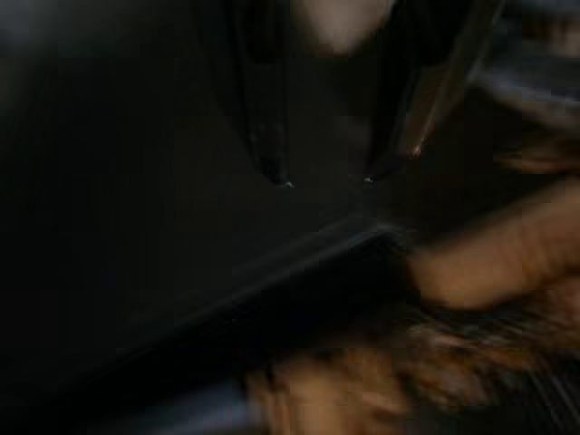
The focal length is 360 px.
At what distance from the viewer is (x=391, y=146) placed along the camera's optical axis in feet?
0.266

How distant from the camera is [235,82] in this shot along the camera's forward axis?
0.220 feet

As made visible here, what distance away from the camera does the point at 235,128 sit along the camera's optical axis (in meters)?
0.077

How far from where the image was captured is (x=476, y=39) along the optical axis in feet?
0.199

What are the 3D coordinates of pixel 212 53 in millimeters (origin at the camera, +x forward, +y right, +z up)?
(62, -14, 30)

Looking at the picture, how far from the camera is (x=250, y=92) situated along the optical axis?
70 millimetres

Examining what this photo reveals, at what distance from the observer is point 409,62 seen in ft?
0.221

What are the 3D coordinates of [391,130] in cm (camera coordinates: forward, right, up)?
(7.9, 2.2, 2.1)

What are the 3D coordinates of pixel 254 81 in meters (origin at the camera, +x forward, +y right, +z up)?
(0.068, -0.007, 0.027)

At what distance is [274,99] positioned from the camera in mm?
72

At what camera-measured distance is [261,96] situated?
7.1cm

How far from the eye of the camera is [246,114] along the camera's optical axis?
74 millimetres
